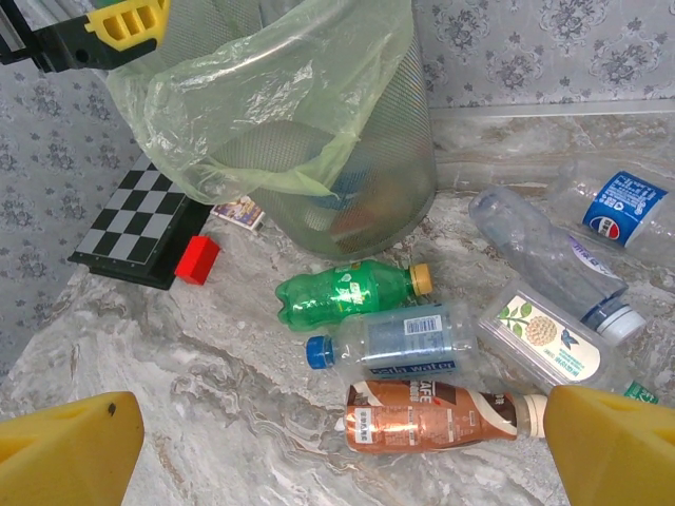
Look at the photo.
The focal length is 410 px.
Is the dark blue label at x=627, y=199 or the chessboard the nearer one?
Options: the dark blue label | the chessboard
Answer:
the dark blue label
Would you mind estimating how wide the red block is?
Options: 5.7 cm | 4.0 cm
Answer:
4.0 cm
I'd like the real length of the red block, please.
Options: 11.0 cm | 3.6 cm | 6.3 cm
Answer:
6.3 cm
How far is the red block from me, looking through this camera?
Options: 113.4 cm | 11.9 cm | 53.5 cm | 25.3 cm
Answer:
53.5 cm
